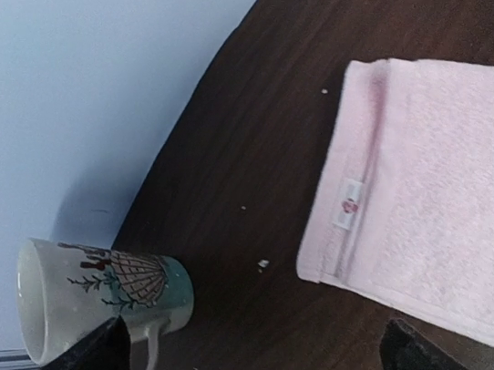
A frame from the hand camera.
is the mug close enough for the fingertips if they can only reach 9 in? True or false?
true
Seen from the wrist camera, is moving the mug toward the pink towel at (421,227) a move to the right or to the left?
right
In the camera image, which side of the white label is the gripper on: left or right?
left
